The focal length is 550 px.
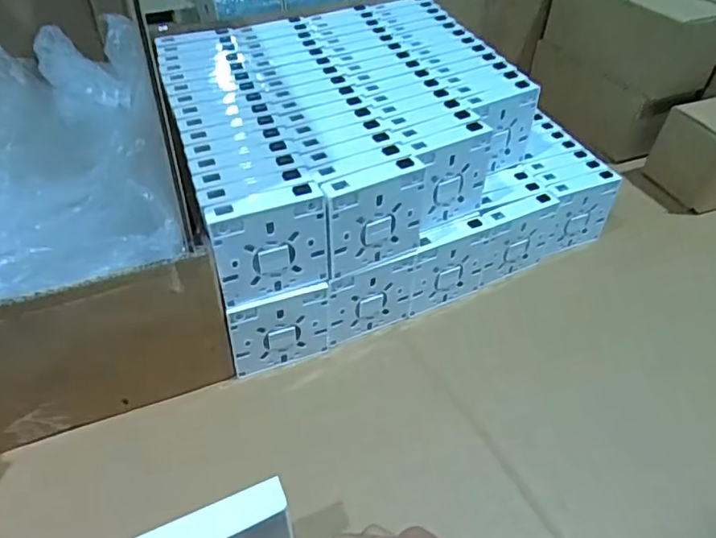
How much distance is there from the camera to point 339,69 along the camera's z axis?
553 millimetres

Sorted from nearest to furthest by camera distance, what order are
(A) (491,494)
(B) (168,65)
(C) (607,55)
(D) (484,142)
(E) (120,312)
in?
(E) (120,312) < (A) (491,494) < (D) (484,142) < (B) (168,65) < (C) (607,55)

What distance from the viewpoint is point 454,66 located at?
575 millimetres

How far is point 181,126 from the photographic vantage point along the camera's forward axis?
0.472m

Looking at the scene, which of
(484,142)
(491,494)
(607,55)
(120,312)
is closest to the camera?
(120,312)

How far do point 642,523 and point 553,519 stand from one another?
0.203ft

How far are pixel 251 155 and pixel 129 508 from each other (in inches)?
11.17

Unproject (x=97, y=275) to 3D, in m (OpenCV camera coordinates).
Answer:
(-0.172, 0.005, 0.367)

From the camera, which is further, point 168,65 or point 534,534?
point 168,65

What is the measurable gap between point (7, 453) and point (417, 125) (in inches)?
16.91

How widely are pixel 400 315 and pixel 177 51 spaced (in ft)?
1.158

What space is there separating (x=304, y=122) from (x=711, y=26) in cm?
52.1

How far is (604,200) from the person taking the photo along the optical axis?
60.1cm

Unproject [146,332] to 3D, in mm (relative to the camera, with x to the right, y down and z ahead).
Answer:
(-156, 47, 411)

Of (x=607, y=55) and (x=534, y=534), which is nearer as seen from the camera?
(x=534, y=534)

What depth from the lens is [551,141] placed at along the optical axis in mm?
636

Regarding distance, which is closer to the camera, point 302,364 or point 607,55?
point 302,364

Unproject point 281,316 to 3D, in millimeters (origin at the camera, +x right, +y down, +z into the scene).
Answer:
(-64, 39, 465)

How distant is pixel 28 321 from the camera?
0.359 m

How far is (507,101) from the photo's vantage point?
0.534m

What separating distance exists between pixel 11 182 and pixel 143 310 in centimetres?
14.1

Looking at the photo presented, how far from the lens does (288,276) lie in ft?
1.456

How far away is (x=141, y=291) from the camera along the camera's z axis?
38.0cm
